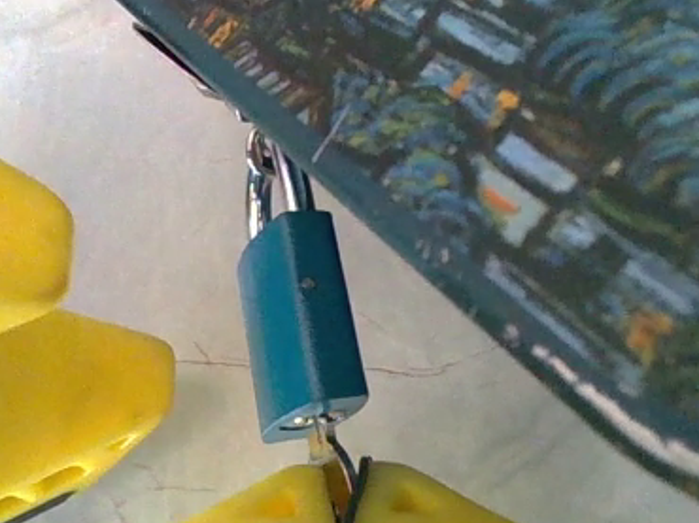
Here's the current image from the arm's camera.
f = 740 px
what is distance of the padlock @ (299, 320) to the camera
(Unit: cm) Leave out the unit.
9.2
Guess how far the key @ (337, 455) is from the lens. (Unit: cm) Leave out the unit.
9.3
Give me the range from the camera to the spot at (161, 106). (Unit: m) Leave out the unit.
0.217
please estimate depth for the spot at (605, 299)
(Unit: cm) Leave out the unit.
4.2
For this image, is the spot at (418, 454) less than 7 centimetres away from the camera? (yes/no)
No
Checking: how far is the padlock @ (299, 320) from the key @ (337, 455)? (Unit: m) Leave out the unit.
0.017
